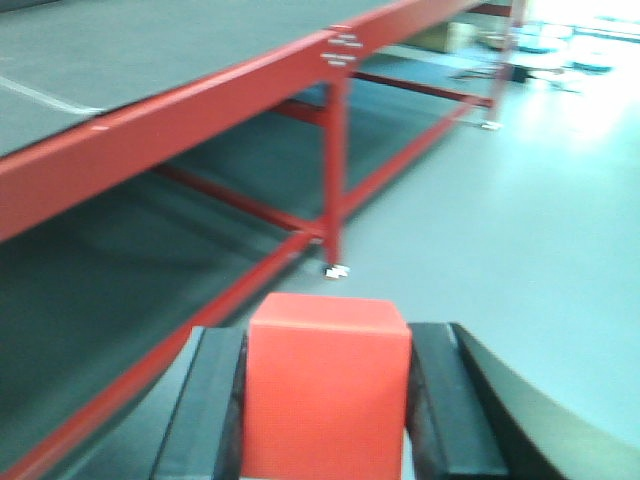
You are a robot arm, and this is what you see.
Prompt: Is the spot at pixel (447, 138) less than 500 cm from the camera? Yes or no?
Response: Yes.

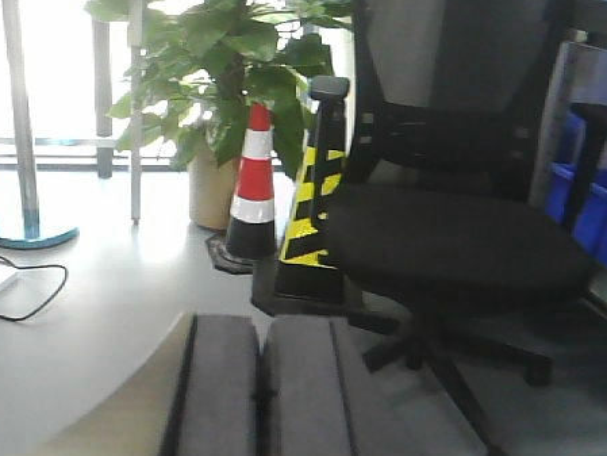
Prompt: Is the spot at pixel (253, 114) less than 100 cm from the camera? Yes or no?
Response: No.

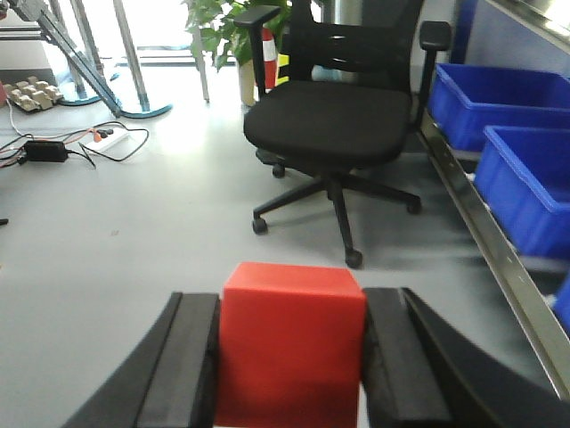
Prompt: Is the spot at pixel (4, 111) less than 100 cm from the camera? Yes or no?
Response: No.

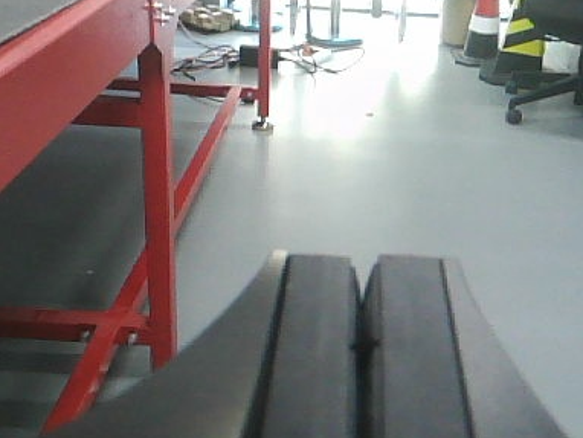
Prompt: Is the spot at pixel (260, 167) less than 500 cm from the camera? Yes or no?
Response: Yes.

